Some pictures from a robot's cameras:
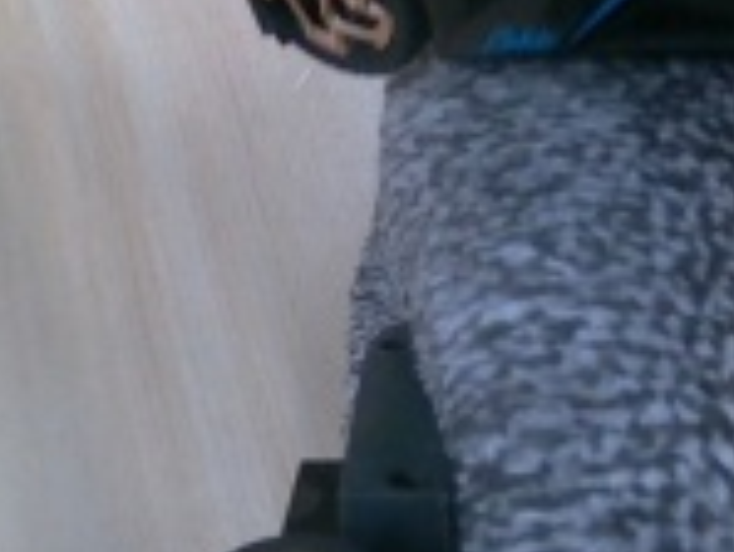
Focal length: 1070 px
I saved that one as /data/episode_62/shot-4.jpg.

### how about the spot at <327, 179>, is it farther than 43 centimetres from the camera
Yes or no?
No.

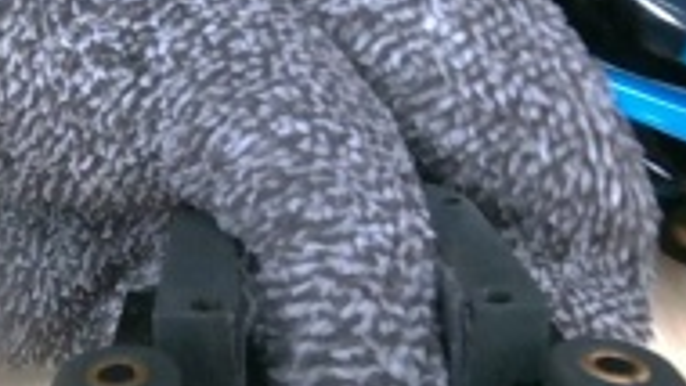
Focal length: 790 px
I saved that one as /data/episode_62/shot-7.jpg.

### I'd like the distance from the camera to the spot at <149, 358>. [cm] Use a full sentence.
The estimated depth of the spot at <149, 358> from the camera is 6.9 centimetres.

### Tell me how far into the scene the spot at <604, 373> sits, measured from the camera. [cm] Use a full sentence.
Along the camera's viewing axis, the spot at <604, 373> is 7.3 centimetres out.

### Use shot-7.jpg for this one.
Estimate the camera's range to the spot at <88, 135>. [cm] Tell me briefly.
The spot at <88, 135> is at a depth of 8.1 centimetres.

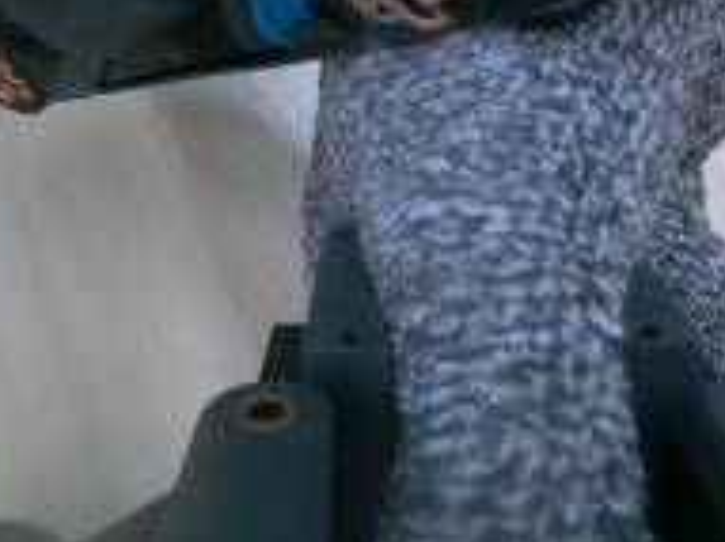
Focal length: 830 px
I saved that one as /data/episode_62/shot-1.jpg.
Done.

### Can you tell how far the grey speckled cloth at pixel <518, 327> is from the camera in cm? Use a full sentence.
The grey speckled cloth at pixel <518, 327> has a depth from the camera of 7.3 centimetres.

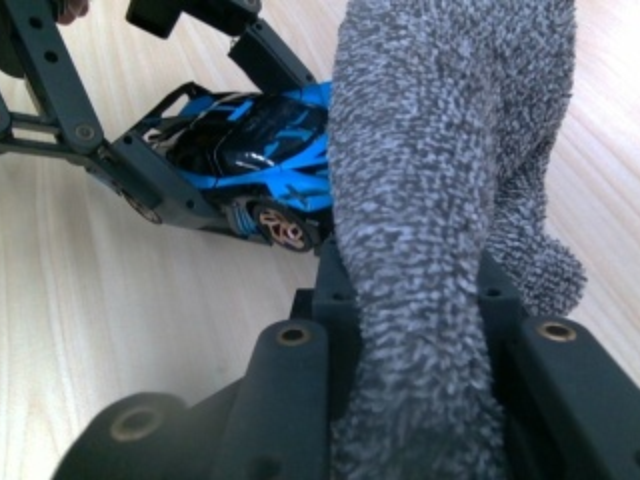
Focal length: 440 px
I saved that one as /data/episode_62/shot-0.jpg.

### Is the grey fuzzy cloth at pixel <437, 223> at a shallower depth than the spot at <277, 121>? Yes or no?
Yes.

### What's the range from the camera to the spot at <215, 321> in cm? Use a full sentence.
The distance between the lens and the spot at <215, 321> is 20.3 centimetres.

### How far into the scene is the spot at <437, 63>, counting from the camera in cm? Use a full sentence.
The spot at <437, 63> appears at a camera distance of 8.7 centimetres.

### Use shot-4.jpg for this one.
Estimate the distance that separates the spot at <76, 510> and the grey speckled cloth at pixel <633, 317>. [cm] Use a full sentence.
The vector from the spot at <76, 510> to the grey speckled cloth at pixel <633, 317> has a length of 10.8 centimetres.

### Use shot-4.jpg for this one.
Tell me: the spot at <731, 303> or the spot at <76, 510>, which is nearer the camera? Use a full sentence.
For the spot at <731, 303> versus the spot at <76, 510>, closer to the camera is the spot at <731, 303>.

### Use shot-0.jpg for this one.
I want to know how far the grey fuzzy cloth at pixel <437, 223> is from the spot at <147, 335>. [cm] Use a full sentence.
The spot at <147, 335> lies at a distance from the grey fuzzy cloth at pixel <437, 223> of about 17.0 centimetres.

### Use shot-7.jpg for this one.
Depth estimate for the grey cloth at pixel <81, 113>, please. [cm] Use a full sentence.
From the look of it, the grey cloth at pixel <81, 113> is 8.0 centimetres from the camera.

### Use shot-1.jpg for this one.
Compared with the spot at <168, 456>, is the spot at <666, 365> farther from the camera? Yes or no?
No.

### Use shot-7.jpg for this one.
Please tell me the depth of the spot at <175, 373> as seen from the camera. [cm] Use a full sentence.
Along the camera's viewing axis, the spot at <175, 373> is 6.7 centimetres out.

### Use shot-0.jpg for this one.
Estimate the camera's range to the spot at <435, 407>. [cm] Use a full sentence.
The camera sees the spot at <435, 407> at a depth of 6.4 centimetres.

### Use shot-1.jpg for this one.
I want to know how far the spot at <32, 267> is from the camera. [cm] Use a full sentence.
Seen from the camera, the spot at <32, 267> lies at a depth of 19.1 centimetres.

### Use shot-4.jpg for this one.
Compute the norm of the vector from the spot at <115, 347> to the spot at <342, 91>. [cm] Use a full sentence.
distance from the spot at <115, 347> to the spot at <342, 91> is roughly 5.7 centimetres

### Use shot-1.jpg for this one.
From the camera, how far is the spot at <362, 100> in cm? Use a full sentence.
From the lens, the spot at <362, 100> is about 8.9 centimetres away.

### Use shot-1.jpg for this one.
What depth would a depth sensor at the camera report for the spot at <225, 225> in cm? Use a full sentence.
In camera coordinates, the spot at <225, 225> has a depth of 19.3 centimetres.

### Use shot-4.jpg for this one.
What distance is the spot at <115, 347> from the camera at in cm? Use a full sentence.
The spot at <115, 347> appears at a camera distance of 17.0 centimetres.

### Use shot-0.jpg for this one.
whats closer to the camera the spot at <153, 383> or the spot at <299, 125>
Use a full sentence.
Of the spot at <153, 383> and the spot at <299, 125>, the one in front from the camera's view is the spot at <299, 125>.

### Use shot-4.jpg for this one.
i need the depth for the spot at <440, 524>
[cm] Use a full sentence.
Relative to the camera, the spot at <440, 524> sits at a depth of 7.3 centimetres.

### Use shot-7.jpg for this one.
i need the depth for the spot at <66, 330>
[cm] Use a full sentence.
The spot at <66, 330> lies at roughly 9.1 centimetres from the camera.

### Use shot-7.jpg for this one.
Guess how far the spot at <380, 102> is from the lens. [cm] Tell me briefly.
The camera depth at the spot at <380, 102> is 8.6 centimetres.

